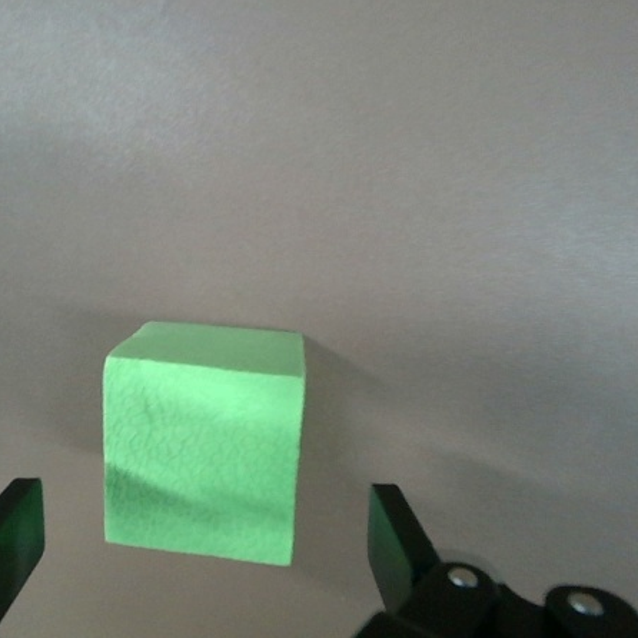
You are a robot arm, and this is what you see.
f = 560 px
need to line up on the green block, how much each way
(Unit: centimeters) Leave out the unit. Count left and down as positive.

(0.2, -2.2)

